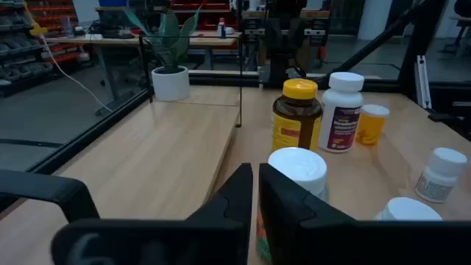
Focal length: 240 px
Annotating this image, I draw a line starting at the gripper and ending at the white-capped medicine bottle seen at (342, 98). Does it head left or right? Right
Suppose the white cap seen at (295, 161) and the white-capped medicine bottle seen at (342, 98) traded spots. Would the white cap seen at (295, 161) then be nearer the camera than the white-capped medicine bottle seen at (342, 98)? No
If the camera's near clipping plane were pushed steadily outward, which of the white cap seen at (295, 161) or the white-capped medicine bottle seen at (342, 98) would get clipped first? The white cap
